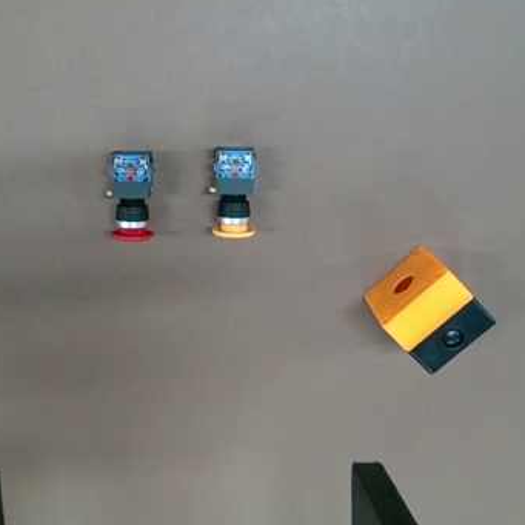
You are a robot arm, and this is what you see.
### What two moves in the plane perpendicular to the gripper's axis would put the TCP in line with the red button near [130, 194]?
left 0.060 meters / up 0.073 meters

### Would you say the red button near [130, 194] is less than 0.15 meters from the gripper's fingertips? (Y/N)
N

